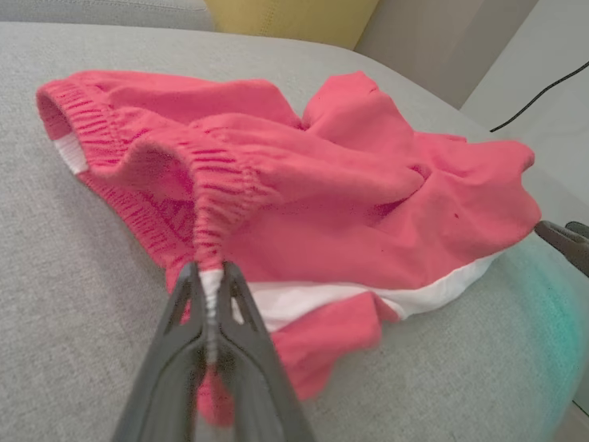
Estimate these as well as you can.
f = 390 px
The elastic at (209, 275) — depth? 9.2 centimetres.
In terms of depth, which comes first from the camera: point (510, 150) or point (123, 171)? Point (123, 171).
How much farther from the camera is point (41, 21) than point (53, 278)? 33.0 centimetres.
How far is point (539, 373) from where the picture was taken? 26.8 centimetres.
camera-to-point (62, 85) minus camera-to-point (121, 357)? 2.3 centimetres.
How far is the elastic at (209, 275) away from point (123, 171)? 6.9 centimetres.
Using depth, how far is point (41, 21) from point (62, 85)? 44.4 centimetres.
